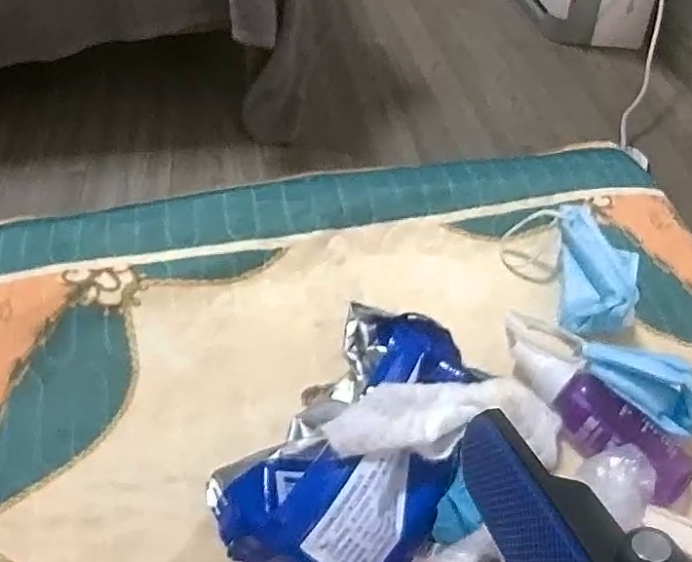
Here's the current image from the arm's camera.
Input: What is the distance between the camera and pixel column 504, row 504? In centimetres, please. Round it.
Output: 10 centimetres
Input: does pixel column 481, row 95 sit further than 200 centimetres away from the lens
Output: no
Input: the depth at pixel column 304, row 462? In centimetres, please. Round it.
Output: 23 centimetres
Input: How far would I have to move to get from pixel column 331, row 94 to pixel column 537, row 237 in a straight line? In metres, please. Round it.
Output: 0.56 metres
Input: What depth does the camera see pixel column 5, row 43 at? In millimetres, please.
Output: 645 millimetres
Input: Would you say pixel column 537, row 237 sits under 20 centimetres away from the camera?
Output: no
